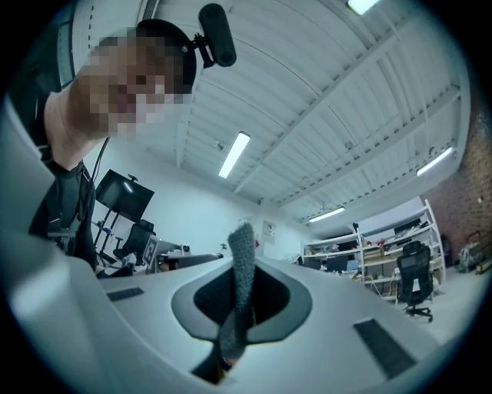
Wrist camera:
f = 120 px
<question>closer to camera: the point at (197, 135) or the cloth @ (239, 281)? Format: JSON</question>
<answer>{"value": "cloth @ (239, 281)"}</answer>
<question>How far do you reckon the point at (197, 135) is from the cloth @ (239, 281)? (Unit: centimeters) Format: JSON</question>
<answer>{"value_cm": 256.6}</answer>
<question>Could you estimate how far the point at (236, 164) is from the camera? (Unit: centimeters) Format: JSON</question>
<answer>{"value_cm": 261.3}</answer>
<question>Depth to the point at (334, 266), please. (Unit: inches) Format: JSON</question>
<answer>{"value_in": 85.0}</answer>
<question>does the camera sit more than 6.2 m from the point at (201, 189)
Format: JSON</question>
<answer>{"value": false}</answer>
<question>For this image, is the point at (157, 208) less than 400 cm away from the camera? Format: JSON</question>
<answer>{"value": true}</answer>
